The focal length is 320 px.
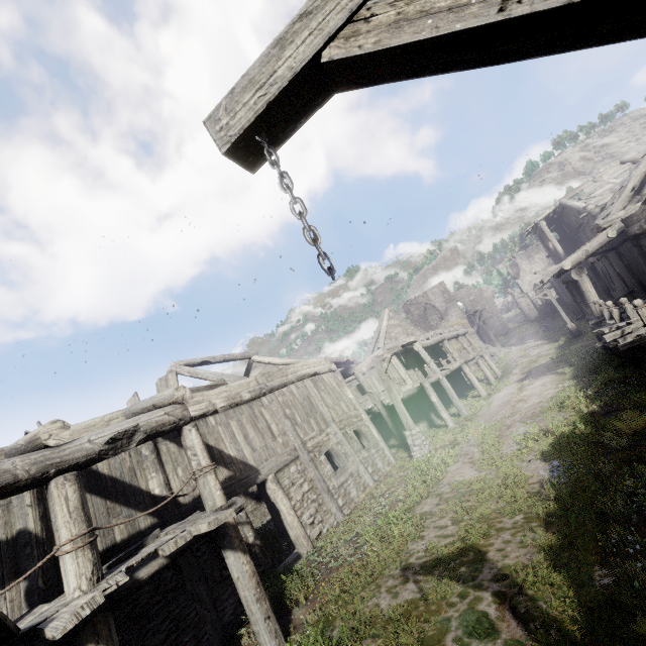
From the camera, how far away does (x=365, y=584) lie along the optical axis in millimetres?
6387

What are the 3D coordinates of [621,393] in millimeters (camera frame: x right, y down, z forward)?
(9408, 2213, 10188)

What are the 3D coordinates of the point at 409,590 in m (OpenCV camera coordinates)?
(1.49, 4.62, 5.56)

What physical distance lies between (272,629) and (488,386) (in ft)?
80.6

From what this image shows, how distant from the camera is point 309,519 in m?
10.2

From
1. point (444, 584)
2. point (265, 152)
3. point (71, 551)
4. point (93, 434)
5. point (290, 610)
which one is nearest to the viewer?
point (265, 152)

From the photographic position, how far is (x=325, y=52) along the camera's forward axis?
1088 millimetres

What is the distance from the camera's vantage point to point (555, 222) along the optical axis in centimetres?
3222

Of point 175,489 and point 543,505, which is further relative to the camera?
point 175,489

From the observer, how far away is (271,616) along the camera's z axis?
5895mm

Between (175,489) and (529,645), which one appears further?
(175,489)

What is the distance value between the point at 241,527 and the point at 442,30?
1032 centimetres

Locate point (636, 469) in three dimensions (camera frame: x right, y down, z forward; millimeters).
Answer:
(5765, 2701, 5941)

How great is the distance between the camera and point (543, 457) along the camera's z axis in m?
7.78

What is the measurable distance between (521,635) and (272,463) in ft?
25.7

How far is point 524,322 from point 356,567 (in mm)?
60454

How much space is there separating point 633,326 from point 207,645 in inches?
524

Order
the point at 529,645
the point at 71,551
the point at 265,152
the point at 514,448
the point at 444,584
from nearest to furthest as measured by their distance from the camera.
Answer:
the point at 265,152 → the point at 529,645 → the point at 71,551 → the point at 444,584 → the point at 514,448

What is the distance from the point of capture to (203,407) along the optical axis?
392 inches

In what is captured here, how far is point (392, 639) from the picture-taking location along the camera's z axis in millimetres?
4566

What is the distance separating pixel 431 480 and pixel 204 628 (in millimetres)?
6662

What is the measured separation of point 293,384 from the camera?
13.5 metres

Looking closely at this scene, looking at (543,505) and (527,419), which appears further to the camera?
(527,419)
